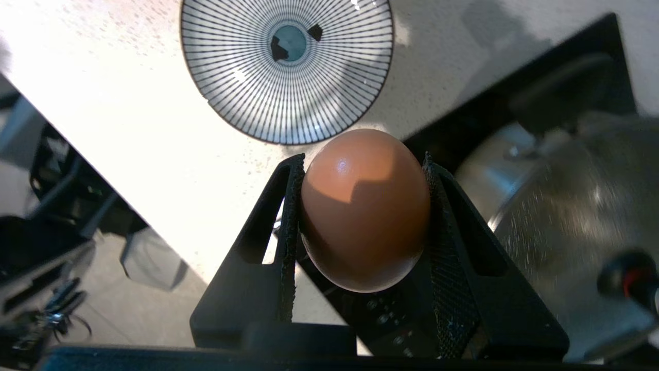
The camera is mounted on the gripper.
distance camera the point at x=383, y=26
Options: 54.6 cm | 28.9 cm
28.9 cm

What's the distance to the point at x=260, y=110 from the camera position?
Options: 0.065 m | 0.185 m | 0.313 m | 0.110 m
0.313 m

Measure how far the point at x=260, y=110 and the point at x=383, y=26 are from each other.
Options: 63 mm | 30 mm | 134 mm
134 mm

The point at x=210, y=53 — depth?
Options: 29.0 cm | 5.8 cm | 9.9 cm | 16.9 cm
29.0 cm

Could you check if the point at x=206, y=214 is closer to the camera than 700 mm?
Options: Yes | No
Yes

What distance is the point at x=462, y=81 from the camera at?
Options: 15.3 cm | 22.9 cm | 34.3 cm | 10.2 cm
34.3 cm

